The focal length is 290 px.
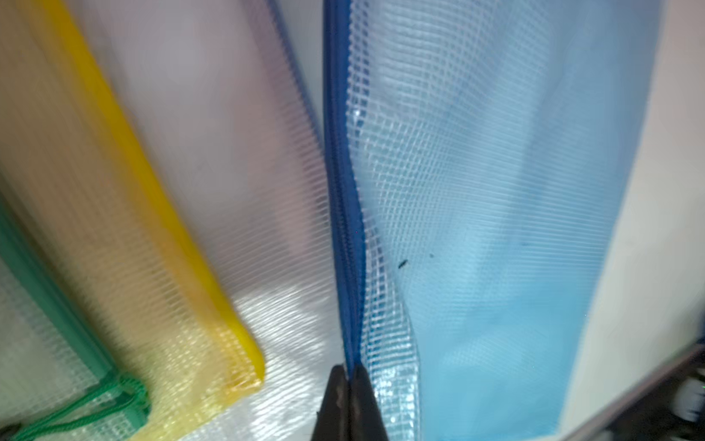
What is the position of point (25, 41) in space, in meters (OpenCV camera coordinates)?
(-0.108, -0.055, 0.091)

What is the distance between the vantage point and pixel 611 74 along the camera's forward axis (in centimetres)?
17.5

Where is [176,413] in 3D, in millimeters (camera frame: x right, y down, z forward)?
(-80, 83, 128)

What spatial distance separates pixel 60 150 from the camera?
0.098 metres

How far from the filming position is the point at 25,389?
0.106m

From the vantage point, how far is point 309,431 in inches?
6.08

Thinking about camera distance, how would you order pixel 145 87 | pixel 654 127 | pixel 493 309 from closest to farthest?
pixel 145 87 → pixel 493 309 → pixel 654 127

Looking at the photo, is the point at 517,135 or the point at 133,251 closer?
the point at 133,251

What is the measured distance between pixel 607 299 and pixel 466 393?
0.138 meters

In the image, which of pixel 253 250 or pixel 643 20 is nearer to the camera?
pixel 253 250

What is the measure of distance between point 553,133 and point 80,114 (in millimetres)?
216

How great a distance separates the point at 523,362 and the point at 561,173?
11.7cm

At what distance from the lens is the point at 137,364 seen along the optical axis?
11.9 cm

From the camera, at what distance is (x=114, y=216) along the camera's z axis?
10.7cm

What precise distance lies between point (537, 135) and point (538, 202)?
0.034 metres

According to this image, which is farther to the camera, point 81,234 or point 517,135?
point 517,135

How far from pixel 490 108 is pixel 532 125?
0.033 m

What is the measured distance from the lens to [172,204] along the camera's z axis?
11.4 centimetres

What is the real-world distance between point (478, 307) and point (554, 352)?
100mm

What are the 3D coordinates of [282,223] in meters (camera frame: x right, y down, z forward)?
(-0.032, 0.001, 0.131)

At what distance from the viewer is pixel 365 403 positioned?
0.076 metres

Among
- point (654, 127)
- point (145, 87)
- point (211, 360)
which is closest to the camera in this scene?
point (145, 87)

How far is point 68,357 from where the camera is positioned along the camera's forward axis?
108 millimetres
